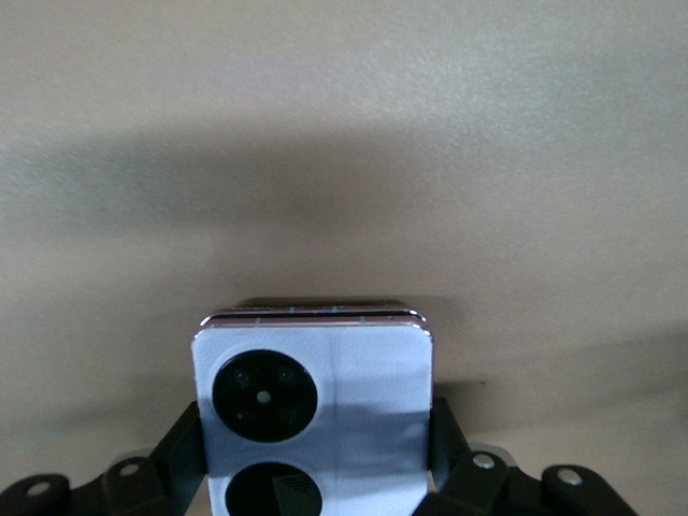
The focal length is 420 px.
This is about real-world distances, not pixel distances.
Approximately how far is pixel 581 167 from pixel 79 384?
7.54 inches

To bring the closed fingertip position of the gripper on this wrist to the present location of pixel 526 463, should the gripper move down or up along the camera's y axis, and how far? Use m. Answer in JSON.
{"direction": "down", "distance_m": 0.020}

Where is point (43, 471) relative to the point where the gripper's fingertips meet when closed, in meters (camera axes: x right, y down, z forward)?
(-0.110, 0.025, 0.001)

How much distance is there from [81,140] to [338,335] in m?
0.102

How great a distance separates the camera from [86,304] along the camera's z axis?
0.145m

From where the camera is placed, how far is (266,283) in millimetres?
143

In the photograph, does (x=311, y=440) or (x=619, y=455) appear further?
(x=619, y=455)

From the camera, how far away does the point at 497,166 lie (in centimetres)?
13.2

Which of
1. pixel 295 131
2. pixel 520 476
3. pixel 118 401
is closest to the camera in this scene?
pixel 520 476

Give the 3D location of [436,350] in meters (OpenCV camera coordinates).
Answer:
(0.032, 0.033, 0.149)

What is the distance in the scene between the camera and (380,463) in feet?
0.434

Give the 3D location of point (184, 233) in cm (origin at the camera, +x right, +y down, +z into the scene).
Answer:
(-5.4, -0.9, 13.8)

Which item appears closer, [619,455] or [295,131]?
[295,131]

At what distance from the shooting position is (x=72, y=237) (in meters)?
0.139

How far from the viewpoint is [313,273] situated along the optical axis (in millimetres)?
142

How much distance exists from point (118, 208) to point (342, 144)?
76 mm

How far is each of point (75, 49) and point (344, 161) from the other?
0.087 m

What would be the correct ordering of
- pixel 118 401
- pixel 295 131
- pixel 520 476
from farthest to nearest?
1. pixel 118 401
2. pixel 295 131
3. pixel 520 476

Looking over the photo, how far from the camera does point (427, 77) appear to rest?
0.410 feet

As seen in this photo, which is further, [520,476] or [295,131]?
[295,131]

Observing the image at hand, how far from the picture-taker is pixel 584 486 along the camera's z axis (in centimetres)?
9.5

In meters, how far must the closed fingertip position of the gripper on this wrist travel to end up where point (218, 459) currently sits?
0.044

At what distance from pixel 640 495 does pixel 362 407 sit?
0.127m

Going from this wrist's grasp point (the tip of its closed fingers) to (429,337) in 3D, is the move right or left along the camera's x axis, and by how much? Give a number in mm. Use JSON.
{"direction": "right", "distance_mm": 36}

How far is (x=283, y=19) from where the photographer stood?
0.121 m

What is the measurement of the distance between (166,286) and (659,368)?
0.587 feet

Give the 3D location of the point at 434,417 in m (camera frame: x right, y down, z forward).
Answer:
(0.029, 0.051, 0.135)
